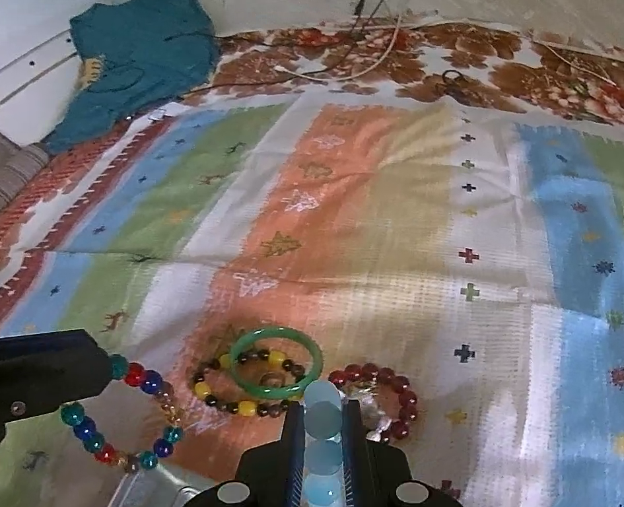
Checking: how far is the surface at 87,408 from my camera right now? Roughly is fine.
0.29 m

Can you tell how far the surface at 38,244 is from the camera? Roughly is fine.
0.52 m

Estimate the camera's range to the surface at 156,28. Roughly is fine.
0.90 m

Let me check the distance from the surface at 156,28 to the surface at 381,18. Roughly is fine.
0.57 m

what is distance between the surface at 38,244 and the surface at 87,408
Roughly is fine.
0.35 m

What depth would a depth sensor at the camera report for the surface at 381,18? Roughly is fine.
0.86 m

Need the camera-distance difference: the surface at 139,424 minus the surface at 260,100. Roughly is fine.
-0.44 m

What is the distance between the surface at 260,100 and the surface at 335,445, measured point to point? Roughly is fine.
0.71 m

